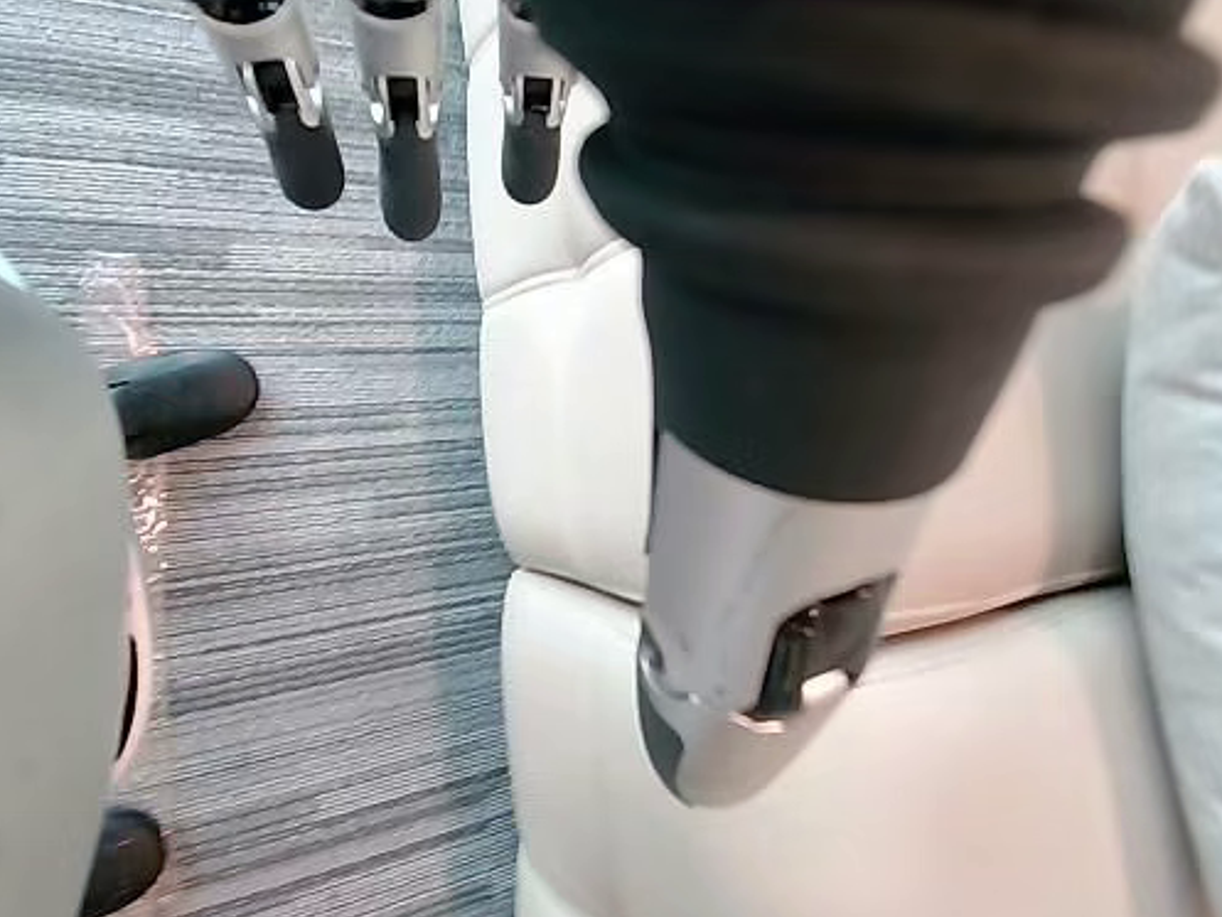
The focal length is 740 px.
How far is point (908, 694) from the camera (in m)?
0.30
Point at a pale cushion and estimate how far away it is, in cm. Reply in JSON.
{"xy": [1206, 318], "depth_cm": 32.2}
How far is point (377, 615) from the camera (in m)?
0.61
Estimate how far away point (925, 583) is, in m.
0.31
